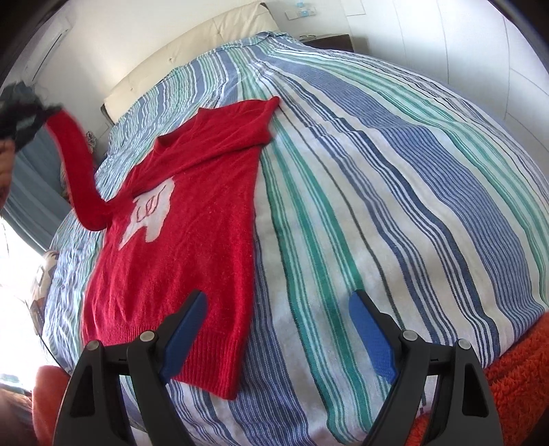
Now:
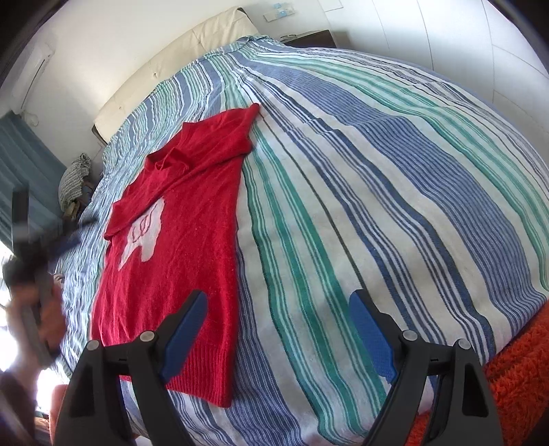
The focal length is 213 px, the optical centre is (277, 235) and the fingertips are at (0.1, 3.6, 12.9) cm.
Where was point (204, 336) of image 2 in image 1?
[213, 323]
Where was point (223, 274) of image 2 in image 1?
[238, 260]
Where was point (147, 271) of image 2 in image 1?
[151, 253]
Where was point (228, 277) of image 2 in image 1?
[244, 263]
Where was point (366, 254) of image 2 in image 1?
[387, 251]
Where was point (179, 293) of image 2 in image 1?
[187, 276]
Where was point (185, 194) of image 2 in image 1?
[197, 177]
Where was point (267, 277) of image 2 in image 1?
[285, 266]
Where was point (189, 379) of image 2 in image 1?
[192, 368]
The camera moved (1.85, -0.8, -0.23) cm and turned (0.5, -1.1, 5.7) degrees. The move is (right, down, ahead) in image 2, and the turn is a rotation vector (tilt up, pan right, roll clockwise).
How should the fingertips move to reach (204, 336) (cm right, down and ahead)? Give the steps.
Same point in image 1: (213, 323)
Lens distortion: too large to triangulate
Depth ≈ 14.2 cm
Right of the camera ≈ -5.5 cm
Down from the camera ≈ 7.6 cm
From the fingertips = (right, down, depth) − fingertips = (-5.5, 7.6, 14.2) − (0.1, 3.6, 12.9) = (-5.6, 4.0, 1.3) cm
Between the fingers? no
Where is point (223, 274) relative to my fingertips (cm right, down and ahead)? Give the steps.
Same point in image 1: (238, 260)
Lens distortion: too large to triangulate
Depth ≈ 16.0 cm
Right of the camera ≈ -4.2 cm
Down from the camera ≈ 3.1 cm
From the fingertips = (right, down, depth) − fingertips = (-4.2, 3.1, 16.0) − (0.1, 3.6, 12.9) = (-4.3, -0.5, 3.1) cm
Between the fingers? no
